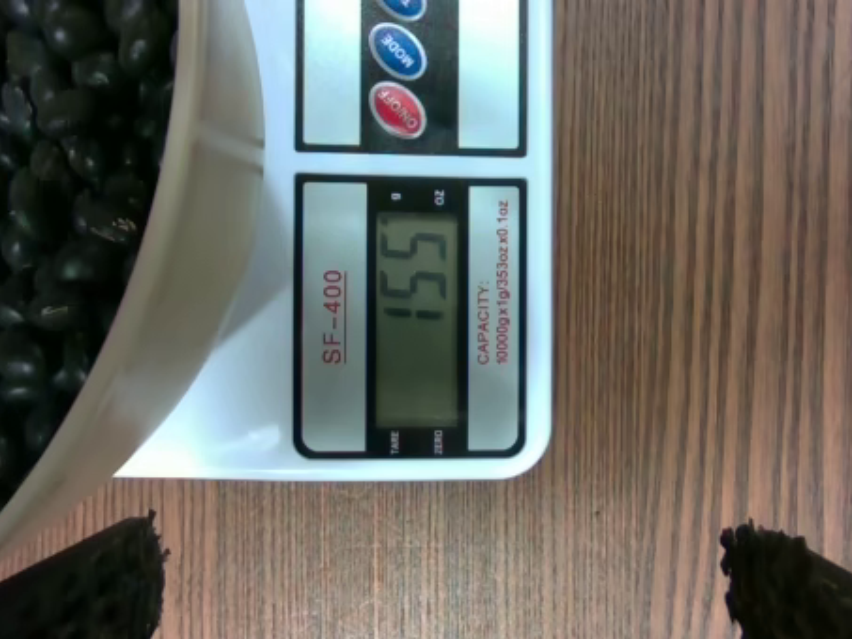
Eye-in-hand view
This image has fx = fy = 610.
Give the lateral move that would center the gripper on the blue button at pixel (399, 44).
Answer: 1.4 cm to the left
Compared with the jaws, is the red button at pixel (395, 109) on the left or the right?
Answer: left
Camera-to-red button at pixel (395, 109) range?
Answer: 14.7 cm
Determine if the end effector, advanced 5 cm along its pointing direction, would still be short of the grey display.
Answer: yes
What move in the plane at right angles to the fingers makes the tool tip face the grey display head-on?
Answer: 1.0 cm to the left, then 1.4 cm up
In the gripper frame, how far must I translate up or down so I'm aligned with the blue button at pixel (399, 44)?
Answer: 7.2 cm up
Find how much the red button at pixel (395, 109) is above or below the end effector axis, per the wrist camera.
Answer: 5.7 cm up
